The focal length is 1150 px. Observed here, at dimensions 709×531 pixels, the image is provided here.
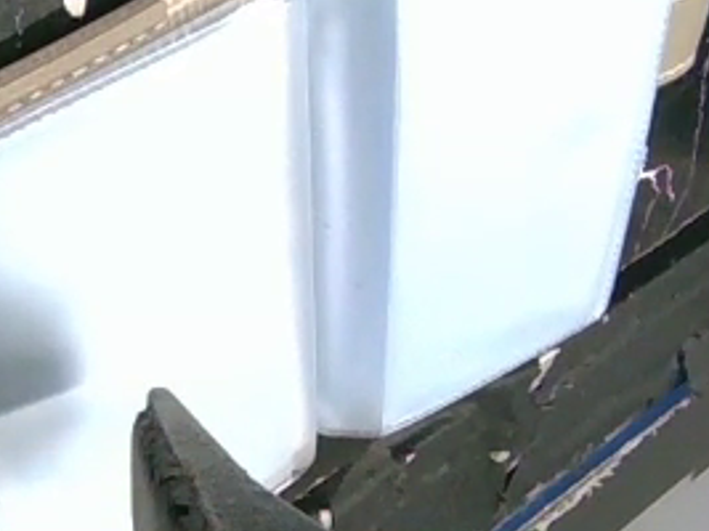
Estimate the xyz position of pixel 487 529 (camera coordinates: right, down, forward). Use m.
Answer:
(0.034, 0.071, 0.328)

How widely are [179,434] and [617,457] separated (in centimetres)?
26.7

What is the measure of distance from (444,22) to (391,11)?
1.0 cm

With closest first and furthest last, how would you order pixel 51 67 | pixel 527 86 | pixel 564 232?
1. pixel 51 67
2. pixel 527 86
3. pixel 564 232

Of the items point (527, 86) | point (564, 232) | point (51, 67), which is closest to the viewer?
point (51, 67)

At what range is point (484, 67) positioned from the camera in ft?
0.569

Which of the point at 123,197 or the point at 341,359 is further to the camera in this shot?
the point at 341,359

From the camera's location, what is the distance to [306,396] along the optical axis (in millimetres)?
204

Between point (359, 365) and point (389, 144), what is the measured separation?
4.5 centimetres

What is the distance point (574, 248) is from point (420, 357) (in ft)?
0.119

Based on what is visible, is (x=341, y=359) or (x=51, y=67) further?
(x=341, y=359)

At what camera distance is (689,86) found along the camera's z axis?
27.0 cm

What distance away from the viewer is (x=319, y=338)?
0.196 m

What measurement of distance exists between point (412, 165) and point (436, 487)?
135 millimetres

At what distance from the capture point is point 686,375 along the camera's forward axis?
38.1cm

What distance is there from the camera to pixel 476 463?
0.302 m

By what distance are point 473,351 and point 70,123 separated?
10.3 cm

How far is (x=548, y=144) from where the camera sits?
19.6 centimetres

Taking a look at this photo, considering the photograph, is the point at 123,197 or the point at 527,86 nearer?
the point at 123,197

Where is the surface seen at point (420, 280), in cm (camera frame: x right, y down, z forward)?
(1.0, 0.2, 19.2)

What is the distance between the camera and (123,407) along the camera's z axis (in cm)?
16.8

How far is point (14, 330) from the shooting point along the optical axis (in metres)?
0.144

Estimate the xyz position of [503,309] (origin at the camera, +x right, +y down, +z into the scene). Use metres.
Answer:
(0.025, 0.008, 0.214)
